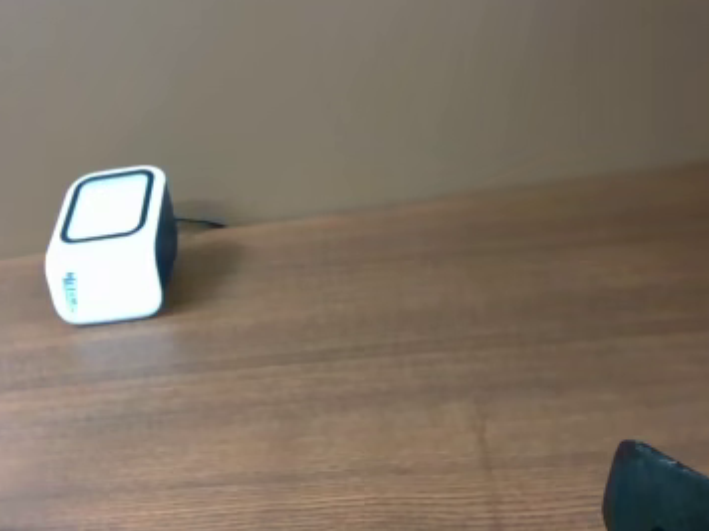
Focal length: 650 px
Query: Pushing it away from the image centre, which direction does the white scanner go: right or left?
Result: left
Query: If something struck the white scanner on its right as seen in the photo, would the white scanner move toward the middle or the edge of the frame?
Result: the edge
